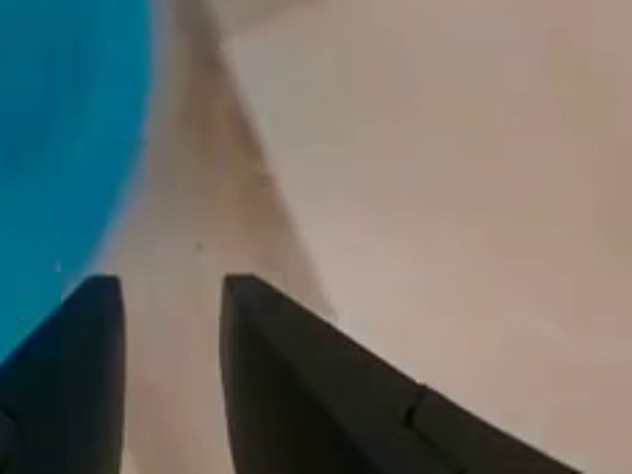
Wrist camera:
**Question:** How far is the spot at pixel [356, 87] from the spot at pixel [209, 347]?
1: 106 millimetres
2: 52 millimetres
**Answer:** 2

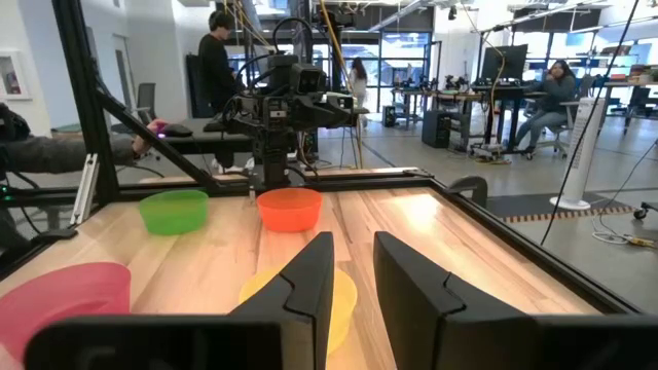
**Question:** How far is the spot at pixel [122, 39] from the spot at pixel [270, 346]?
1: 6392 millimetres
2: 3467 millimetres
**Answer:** 1

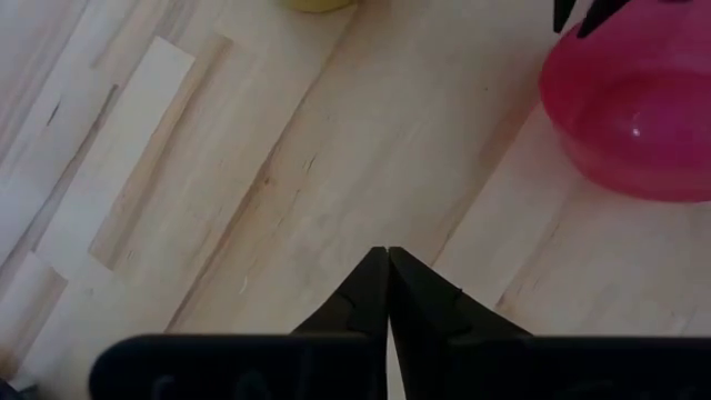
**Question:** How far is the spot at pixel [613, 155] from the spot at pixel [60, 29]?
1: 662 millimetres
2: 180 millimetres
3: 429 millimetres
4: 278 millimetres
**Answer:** 3

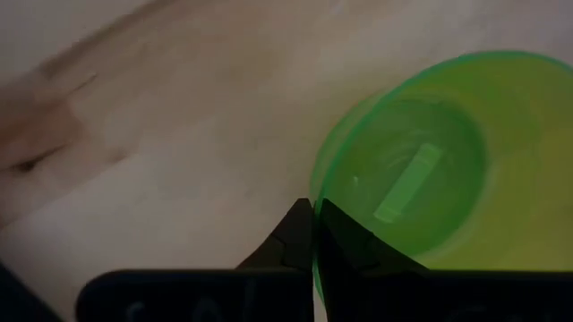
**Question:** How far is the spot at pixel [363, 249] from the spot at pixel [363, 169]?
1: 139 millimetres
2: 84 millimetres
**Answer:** 2

